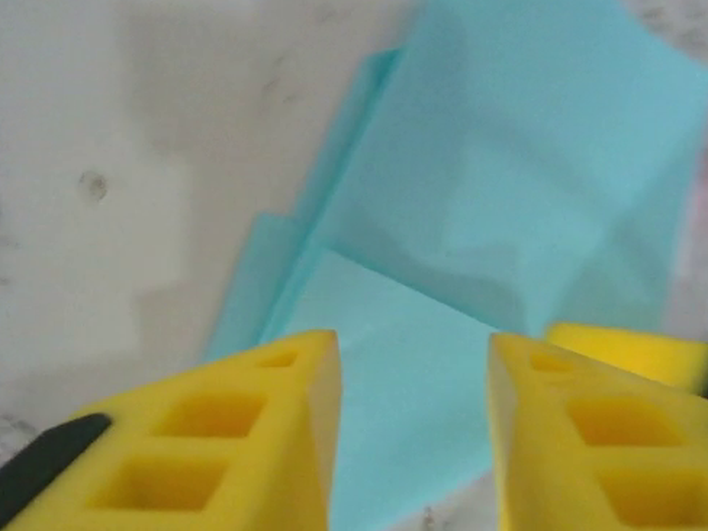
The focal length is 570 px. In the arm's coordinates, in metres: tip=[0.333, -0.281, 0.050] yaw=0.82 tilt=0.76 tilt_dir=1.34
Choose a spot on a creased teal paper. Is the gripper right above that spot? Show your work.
Creased teal paper: at (527, 173)
Where the gripper would land: (299, 293)
Gap right in the picture ≈ 0.074 m
Gap up in the picture ≈ 0.021 m
Picture right, in the arm's axes = (cos(yaw), sin(yaw)) = (cos(0.82), sin(0.82)) = (0.682, 0.731)
Picture up, in the arm's axes = (-sin(yaw), cos(yaw)) = (-0.731, 0.682)
Move = gap right × picture right + gap up × picture up = 0.074 × (0.682, 0.731) + 0.021 × (-0.731, 0.682) = (0.035, 0.068) m
New position = tip + move = (0.333, -0.281) + (0.035, 0.068) = (0.368, -0.213) m
Length of the move = √(0.035² + 0.068²) = 0.076 m
Lined up (within 0.02 m)? 0.076 ≥ 0.02, so no
